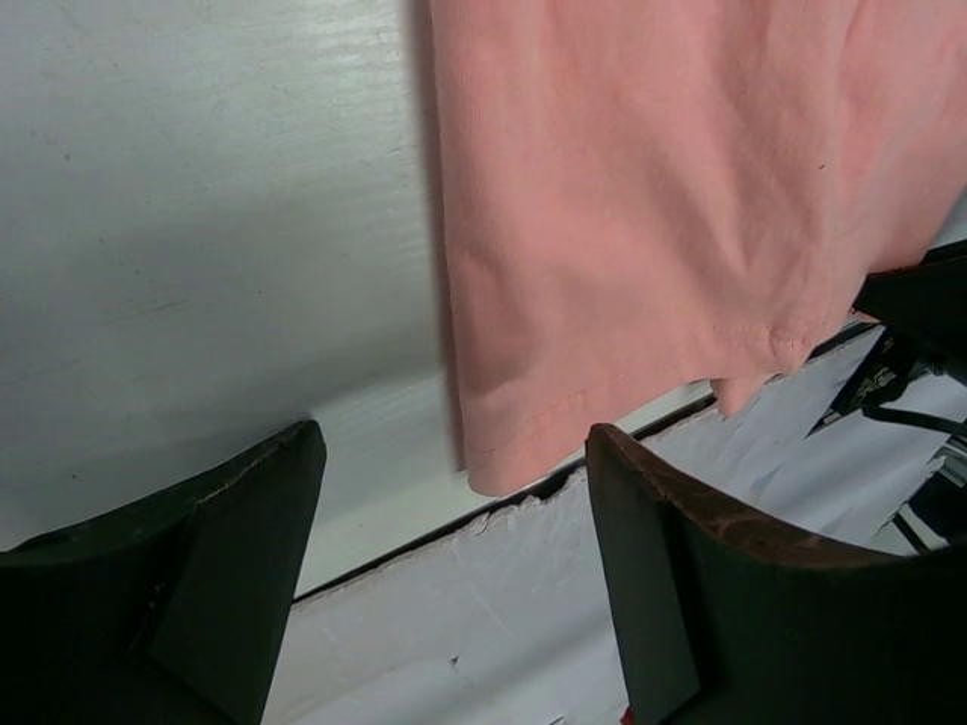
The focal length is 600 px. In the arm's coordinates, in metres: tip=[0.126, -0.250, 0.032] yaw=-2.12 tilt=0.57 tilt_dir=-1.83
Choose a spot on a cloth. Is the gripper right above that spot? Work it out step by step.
Cloth: at (683, 177)
Spot straight below the gripper: (416, 390)
Gap right in the image ≈ 0.079 m
Gap up in the image ≈ 0.046 m
Image right, in the arm's axes = (cos(yaw), sin(yaw)) = (cos(-2.12), sin(-2.12)) = (-0.522, -0.853)
Image up, in the arm's axes = (-sin(yaw), cos(yaw)) = (0.853, -0.522)
Move = gap right × image right + gap up × image up = 0.079 × (-0.522, -0.853) + 0.046 × (0.853, -0.522) = (-0.002, -0.091) m
Target = tip + move = (0.126, -0.250) + (-0.002, -0.091) = (0.124, -0.341) m
Distance to move = √((-0.002)² + (-0.091)²) = 0.091 m
Lined up (within 0.02 m)? 0.091 ≥ 0.02, so no
